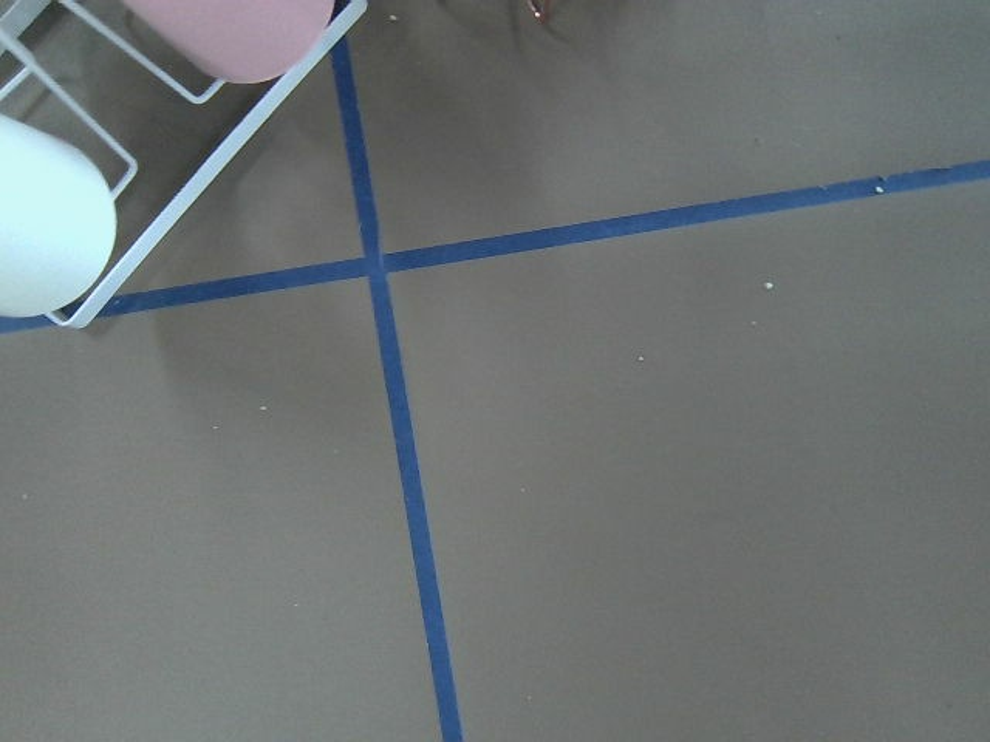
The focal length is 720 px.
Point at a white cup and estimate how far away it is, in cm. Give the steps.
Position in the image: (56, 201)
Opposite edges: (58, 139), (58, 308)
Apparent size = 308 - 139 = 169 px
Actual size ≈ 6.3 cm
Depth = focal length * actual size / apparent size = 720 * 6.3 / 169 = 26.8 cm
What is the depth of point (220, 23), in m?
0.273
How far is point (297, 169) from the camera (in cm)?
36.8
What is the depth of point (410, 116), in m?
0.370
